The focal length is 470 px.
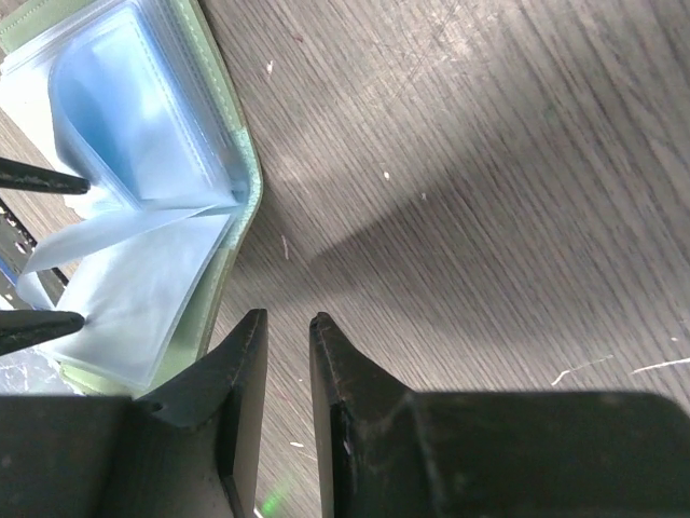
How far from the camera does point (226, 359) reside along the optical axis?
0.323ft

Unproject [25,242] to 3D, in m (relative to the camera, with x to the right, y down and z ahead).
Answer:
(-0.199, -0.011, 0.269)

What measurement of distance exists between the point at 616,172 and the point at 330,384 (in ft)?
0.251

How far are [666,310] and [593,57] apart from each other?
6.2cm

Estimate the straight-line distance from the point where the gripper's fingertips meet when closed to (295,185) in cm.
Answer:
4.4

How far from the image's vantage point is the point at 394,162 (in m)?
0.129

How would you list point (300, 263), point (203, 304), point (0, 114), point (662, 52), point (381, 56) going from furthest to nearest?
1. point (0, 114)
2. point (300, 263)
3. point (203, 304)
4. point (381, 56)
5. point (662, 52)

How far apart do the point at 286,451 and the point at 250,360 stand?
0.171 metres

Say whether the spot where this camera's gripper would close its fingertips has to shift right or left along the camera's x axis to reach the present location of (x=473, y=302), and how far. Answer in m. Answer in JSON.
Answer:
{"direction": "right", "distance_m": 0.057}

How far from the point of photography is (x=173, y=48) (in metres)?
0.129

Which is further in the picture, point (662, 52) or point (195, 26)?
point (195, 26)

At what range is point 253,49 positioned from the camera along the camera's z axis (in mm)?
129

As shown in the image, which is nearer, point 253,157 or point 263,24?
point 263,24

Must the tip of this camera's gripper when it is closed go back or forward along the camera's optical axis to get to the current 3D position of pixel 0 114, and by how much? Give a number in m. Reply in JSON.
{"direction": "forward", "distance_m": 0.059}

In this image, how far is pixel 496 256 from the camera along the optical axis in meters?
0.130

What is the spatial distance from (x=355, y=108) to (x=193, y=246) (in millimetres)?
66

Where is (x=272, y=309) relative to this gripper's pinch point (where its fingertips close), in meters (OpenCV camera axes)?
(-0.011, 0.001, 0.041)

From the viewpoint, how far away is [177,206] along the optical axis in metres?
0.156

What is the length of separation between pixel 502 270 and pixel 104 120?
131mm

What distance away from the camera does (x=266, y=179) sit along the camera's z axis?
0.503 ft

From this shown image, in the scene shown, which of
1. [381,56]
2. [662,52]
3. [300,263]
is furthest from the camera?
[300,263]

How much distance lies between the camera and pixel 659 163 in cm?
10.2

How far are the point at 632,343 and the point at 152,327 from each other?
134 mm

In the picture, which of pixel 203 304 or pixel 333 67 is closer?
pixel 333 67

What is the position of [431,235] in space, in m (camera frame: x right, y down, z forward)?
(0.024, -0.007, 0.136)

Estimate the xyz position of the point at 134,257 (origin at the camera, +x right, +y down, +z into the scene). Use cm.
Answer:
(-7.5, -0.1, 15.9)

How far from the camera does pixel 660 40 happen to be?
92mm
